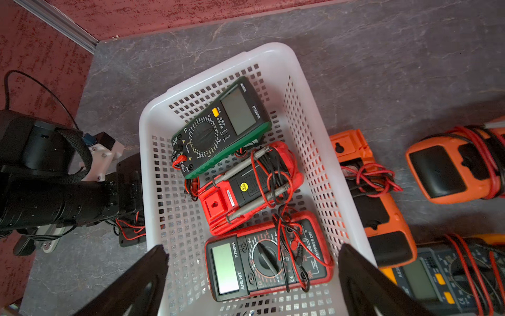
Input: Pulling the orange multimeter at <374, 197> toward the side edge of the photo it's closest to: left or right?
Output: Right
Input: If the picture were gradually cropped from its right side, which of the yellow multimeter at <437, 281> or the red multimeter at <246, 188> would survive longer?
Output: The red multimeter
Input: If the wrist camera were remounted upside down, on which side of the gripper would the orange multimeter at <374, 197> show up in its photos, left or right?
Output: Left
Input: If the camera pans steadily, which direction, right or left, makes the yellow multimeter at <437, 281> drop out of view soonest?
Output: Left
